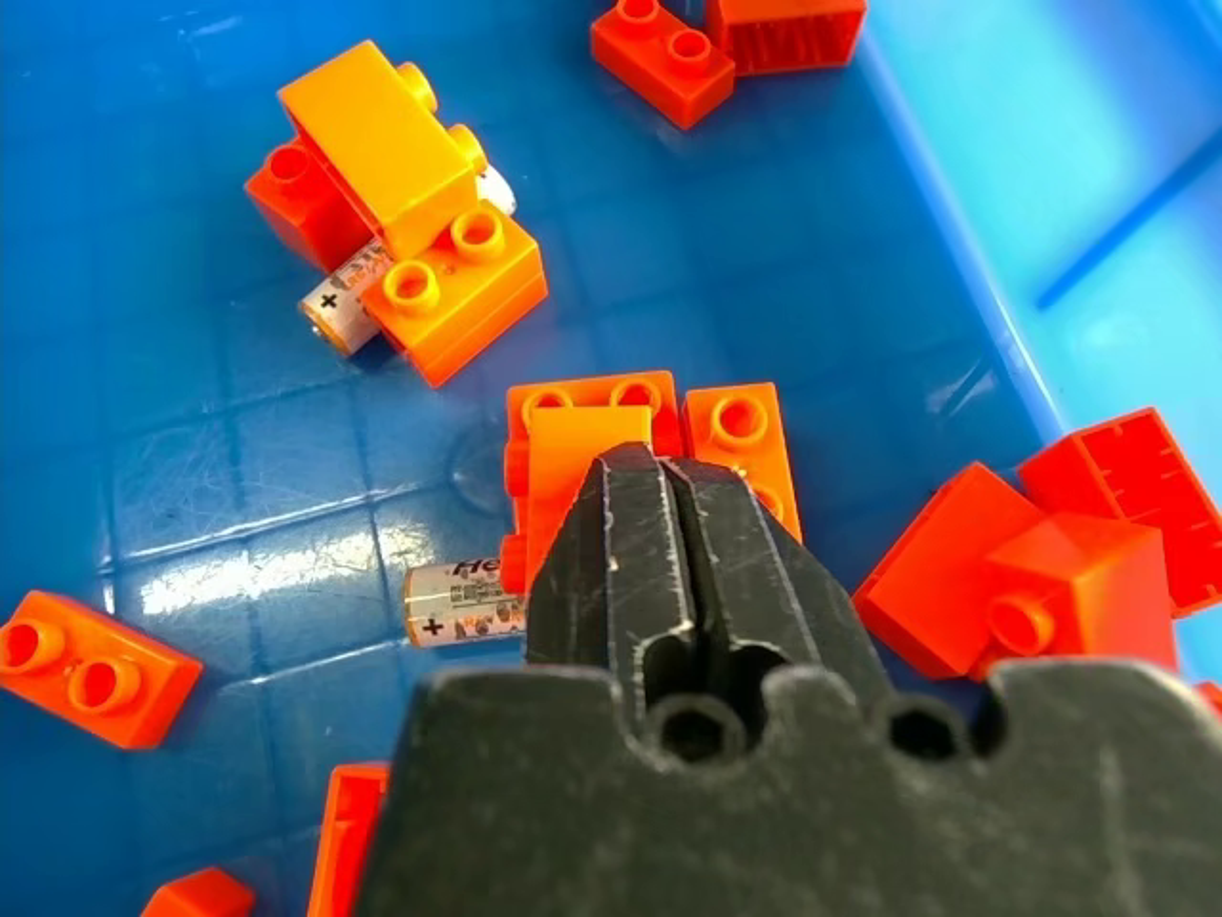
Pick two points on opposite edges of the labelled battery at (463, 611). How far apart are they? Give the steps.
True size ≈ 1.3 cm
Opposite edges: (458, 563), (467, 641)
Size in the image = √((467 − 458)² + (641 − 563)²) = 79 px
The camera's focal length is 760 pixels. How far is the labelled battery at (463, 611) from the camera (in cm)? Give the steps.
Distance from the camera = focal length × true size / size in the image = 760 × 1.3 / 79 = 12.5 cm
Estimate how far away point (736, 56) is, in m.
0.16
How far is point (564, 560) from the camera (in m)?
0.08
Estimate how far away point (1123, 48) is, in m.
0.16
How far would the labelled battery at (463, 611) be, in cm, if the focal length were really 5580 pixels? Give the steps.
Distance from the camera = focal length × true size / size in the image = 5580 × 1.3 / 79 = 91.8 cm
